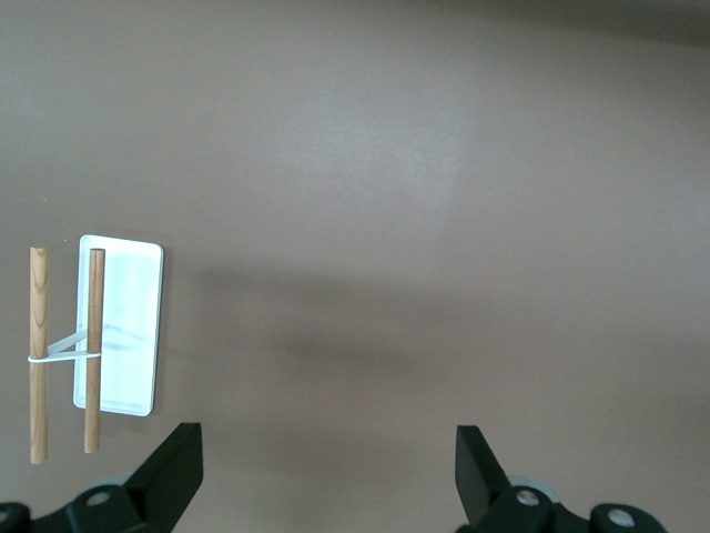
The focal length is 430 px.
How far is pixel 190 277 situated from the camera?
0.562m

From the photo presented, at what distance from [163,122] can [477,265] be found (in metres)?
0.436

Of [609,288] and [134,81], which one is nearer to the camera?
[134,81]

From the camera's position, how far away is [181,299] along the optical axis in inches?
22.33

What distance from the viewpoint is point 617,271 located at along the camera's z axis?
0.558m

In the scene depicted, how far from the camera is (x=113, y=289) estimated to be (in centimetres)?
55.6

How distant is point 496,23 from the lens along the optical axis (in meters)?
0.510

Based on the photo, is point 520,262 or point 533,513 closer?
point 533,513

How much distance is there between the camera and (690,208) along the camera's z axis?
544 millimetres

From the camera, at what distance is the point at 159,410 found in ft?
1.947

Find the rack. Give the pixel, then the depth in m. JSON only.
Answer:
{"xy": [119, 324], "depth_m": 0.564}

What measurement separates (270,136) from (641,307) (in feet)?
1.745

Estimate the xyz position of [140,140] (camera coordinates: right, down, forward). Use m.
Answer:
(-0.273, -0.164, 0.535)

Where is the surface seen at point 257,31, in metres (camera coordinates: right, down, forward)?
(-0.121, -0.288, 0.514)

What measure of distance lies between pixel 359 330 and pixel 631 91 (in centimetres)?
45.0

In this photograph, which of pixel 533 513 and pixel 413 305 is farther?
pixel 413 305

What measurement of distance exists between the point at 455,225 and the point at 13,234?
0.573 m

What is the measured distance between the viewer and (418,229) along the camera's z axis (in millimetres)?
551
